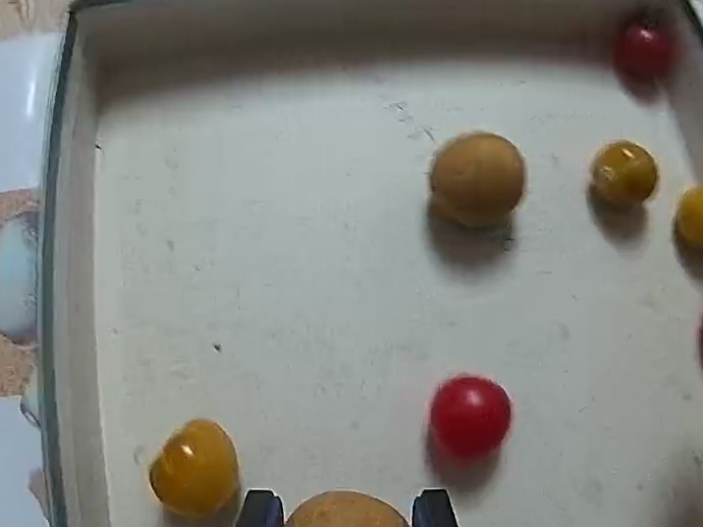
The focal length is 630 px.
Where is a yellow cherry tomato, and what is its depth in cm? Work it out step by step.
Position in the image: (195, 468)
Endpoints: (171, 434), (223, 513)
Span in the image = sqrt((223 - 171)^2 + (513 - 434)^2) = 95 px
Real span: about 2.3 cm
Distance = focal length * real span / span in the image = 630 * 2.3 / 95 = 15.3 cm
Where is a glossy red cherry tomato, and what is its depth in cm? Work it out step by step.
Position in the image: (470, 414)
Endpoints: (470, 375), (470, 466)
Span in the image = 466 - 375 = 91 px
Real span: about 2.2 cm
Distance = focal length * real span / span in the image = 630 * 2.2 / 91 = 15.2 cm
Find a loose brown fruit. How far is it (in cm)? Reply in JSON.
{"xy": [475, 177], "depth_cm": 15.7}
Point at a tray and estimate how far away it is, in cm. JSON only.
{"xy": [240, 223], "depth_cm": 17.5}
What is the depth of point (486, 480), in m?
0.162
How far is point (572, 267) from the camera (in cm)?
17.8
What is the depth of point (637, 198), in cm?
17.2
